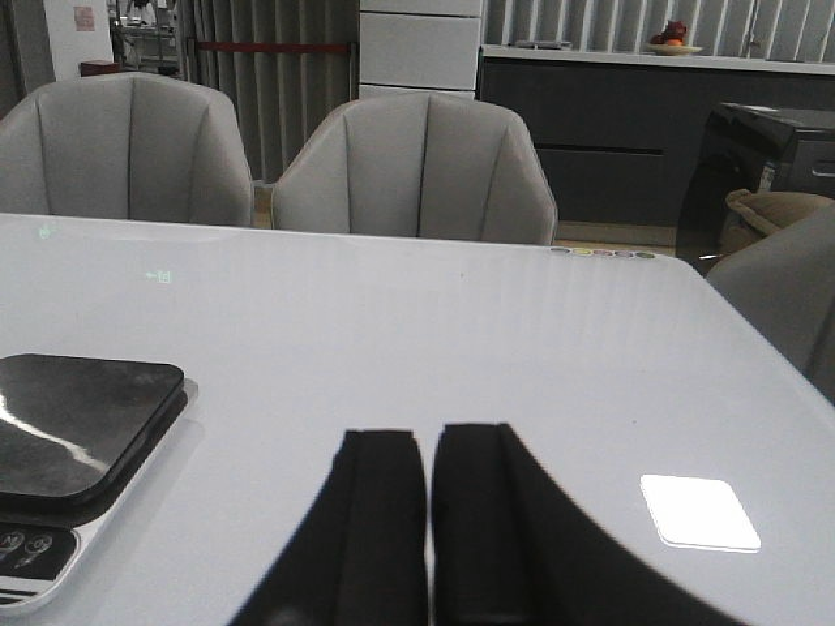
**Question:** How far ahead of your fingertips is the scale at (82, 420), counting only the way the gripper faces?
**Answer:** 9.5 inches

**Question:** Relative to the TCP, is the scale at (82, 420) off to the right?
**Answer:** nope

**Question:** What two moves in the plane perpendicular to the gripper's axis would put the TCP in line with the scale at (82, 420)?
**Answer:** left 8.0 inches; down 5.3 inches

